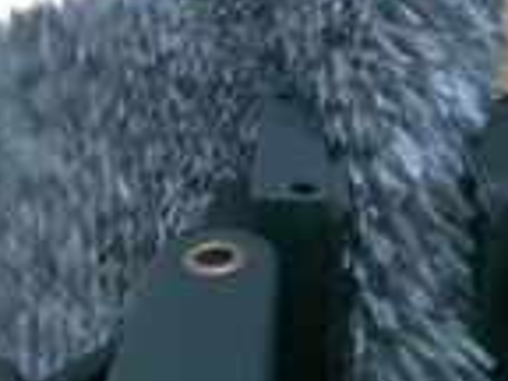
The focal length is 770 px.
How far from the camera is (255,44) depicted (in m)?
0.14

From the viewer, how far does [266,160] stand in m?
0.09

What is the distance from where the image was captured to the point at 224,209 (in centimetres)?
9.7

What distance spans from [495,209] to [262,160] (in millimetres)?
28

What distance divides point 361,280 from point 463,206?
0.02 metres

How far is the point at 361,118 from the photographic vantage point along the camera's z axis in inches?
3.75

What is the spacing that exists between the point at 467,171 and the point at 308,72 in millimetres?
26

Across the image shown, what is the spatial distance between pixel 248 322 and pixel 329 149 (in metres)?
0.03

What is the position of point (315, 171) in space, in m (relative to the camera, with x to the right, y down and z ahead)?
(0.007, -0.002, 0.090)

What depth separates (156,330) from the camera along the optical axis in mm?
69

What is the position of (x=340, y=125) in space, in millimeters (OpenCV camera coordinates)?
(11, -8, 97)

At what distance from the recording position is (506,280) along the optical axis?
3.28 inches

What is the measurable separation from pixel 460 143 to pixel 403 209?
0.01 metres

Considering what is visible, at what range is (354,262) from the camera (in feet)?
0.30

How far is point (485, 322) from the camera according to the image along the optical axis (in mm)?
86

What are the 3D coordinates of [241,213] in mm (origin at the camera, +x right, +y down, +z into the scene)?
(-1, 3, 95)

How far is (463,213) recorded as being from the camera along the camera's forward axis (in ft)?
0.30
